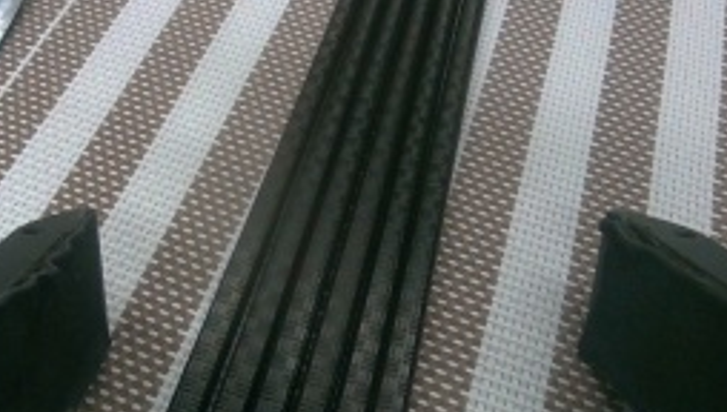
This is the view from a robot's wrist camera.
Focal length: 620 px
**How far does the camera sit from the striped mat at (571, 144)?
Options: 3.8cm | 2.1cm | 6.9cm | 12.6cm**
12.6cm

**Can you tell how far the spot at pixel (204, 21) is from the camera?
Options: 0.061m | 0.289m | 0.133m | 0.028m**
0.133m

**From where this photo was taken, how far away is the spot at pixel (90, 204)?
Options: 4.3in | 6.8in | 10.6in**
4.3in

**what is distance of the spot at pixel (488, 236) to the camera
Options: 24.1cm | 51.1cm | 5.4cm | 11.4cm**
11.4cm

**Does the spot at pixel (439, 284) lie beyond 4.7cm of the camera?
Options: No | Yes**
Yes

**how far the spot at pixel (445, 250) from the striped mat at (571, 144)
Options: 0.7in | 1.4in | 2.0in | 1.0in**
1.4in

